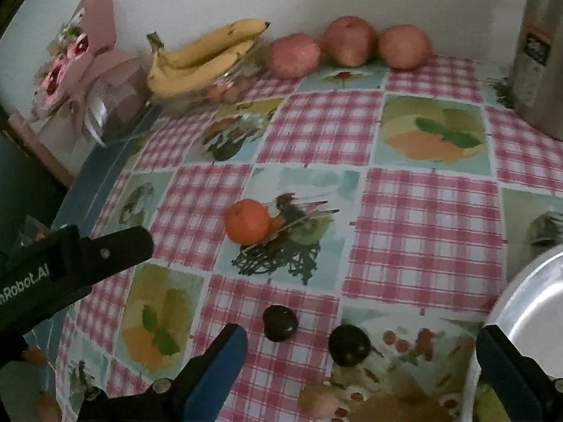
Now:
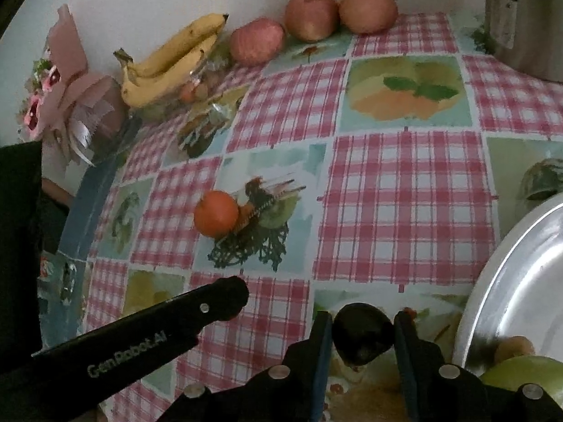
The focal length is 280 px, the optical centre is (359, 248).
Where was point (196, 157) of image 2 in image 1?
[223, 160]
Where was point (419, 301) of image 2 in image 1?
[437, 323]
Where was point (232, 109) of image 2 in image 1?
[264, 119]
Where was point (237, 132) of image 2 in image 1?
[269, 144]
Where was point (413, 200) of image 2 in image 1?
[436, 236]
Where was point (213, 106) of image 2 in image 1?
[243, 112]
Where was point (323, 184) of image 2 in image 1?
[356, 210]
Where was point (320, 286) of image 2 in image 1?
[348, 303]
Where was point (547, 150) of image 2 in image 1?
[550, 204]
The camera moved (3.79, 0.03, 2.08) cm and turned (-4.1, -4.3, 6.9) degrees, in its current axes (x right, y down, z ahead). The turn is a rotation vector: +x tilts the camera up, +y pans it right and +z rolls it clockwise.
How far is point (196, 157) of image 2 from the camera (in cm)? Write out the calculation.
Same point in image 1: (223, 160)
Lens distortion: too large to triangulate
Depth by eye ≈ 26.9 cm
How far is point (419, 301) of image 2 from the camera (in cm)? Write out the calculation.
Same point in image 1: (437, 323)
Lens distortion: small
Without the rotation = (437, 323) rotated by (4.1, 4.3, -6.9) degrees = (466, 292)
Disparity in x = 466 - 419 = 47 px
Pixels from centre = 466 - 359 = 107 px
Depth = (focal length · move right - pixels from centre · move ahead) / disparity = (280 · 3.79 - 107 · 2.08) / 47 = (1061.2 - 222.56) / 47 = 838.64 / 47 = 17.8 cm
